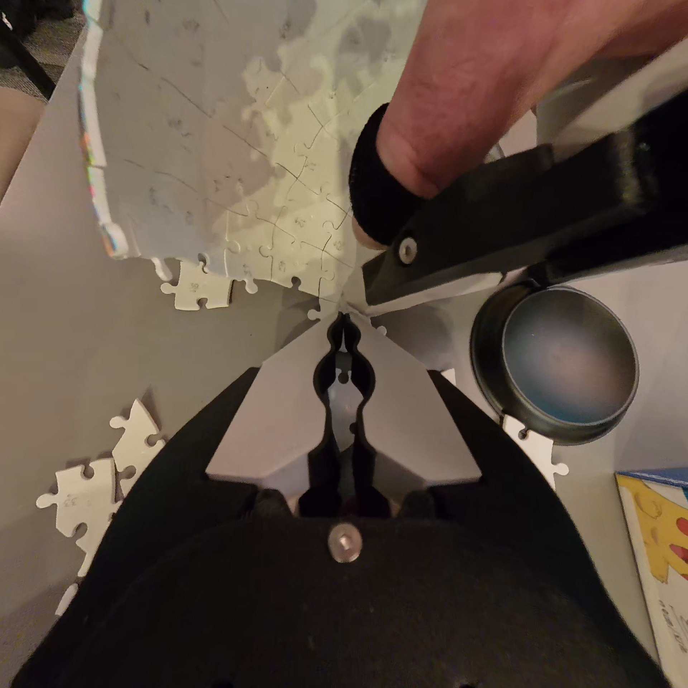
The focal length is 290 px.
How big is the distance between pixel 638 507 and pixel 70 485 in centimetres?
25.7

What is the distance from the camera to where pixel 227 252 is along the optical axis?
124 millimetres

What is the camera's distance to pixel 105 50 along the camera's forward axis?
51 mm

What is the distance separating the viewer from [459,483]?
0.208 ft

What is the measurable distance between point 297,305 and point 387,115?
9.8cm

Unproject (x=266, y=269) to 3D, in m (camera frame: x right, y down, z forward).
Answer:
(-0.038, -0.036, 0.140)

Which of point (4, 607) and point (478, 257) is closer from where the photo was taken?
point (478, 257)

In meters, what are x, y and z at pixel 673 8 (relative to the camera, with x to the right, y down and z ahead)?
(0.048, -0.049, 0.042)

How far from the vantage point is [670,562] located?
0.402 feet

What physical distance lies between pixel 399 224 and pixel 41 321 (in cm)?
17.9

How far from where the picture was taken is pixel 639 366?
161mm

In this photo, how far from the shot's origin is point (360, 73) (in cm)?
10.5

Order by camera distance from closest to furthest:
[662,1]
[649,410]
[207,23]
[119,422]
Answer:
1. [662,1]
2. [207,23]
3. [119,422]
4. [649,410]

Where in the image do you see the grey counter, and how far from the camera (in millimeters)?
(74, 353), 141 millimeters

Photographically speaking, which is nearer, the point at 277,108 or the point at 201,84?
the point at 201,84

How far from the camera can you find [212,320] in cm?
15.0

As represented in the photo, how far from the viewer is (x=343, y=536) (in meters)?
0.052

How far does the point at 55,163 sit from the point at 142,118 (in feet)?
0.527
